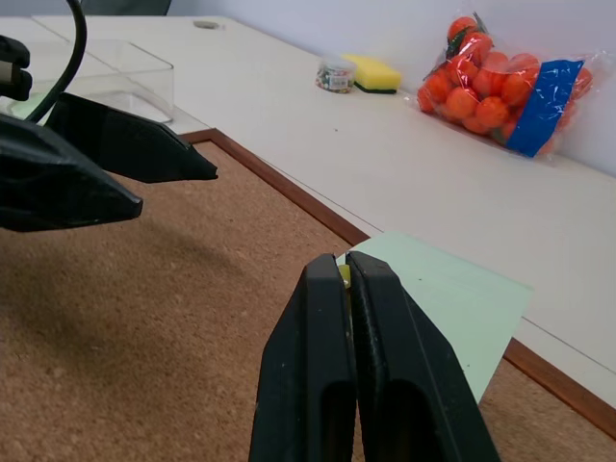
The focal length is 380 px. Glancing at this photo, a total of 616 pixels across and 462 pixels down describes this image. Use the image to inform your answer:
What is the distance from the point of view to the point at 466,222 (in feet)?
1.108

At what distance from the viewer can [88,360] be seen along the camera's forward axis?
16.2cm

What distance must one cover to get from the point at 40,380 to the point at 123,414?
3.8 centimetres

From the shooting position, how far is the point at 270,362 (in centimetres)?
6.3

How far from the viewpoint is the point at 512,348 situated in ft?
0.695

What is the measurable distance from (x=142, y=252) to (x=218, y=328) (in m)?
0.070

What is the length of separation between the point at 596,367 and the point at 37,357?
304 millimetres

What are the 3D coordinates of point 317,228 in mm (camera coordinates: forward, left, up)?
(271, -11, 1)

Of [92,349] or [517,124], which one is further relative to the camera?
[517,124]

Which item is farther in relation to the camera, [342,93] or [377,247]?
[342,93]

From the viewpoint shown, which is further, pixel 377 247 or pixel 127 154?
pixel 127 154

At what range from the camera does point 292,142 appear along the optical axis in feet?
1.325

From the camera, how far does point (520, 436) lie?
0.172 metres

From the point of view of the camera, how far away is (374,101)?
22.60 inches

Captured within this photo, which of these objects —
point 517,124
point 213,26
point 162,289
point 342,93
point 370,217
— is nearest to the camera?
point 162,289

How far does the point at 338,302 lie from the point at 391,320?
0.033ft

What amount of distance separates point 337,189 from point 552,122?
0.306 m

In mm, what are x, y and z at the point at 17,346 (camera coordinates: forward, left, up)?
(161, 122, -50)

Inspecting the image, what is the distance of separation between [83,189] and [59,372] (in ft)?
0.294

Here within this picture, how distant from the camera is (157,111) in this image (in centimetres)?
38.9

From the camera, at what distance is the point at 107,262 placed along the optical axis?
0.208 meters

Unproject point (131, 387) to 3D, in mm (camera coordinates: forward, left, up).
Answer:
(157, 71, -66)

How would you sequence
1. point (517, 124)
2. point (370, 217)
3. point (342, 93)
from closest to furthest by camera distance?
point (370, 217) < point (517, 124) < point (342, 93)
